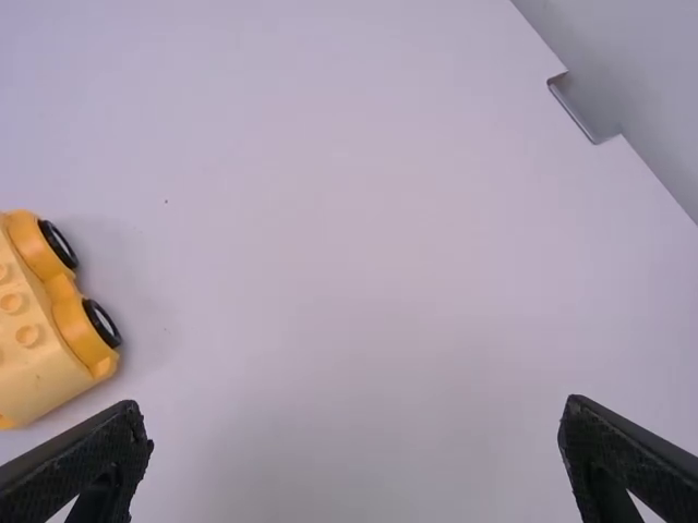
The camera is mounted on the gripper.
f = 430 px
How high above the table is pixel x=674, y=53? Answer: It's 48 millimetres up.
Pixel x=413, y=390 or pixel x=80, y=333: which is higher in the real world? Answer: Pixel x=80, y=333 is higher.
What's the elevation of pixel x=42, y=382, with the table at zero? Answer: Its height is 33 millimetres.
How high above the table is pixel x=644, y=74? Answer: It's 25 millimetres up.
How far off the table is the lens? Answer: It's 232 millimetres up.
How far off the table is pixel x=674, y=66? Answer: It's 42 millimetres up.
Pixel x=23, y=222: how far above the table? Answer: Its height is 32 millimetres.
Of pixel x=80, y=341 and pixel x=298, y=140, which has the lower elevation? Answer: Pixel x=298, y=140 is lower.
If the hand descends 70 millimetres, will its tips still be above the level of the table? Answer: Yes.
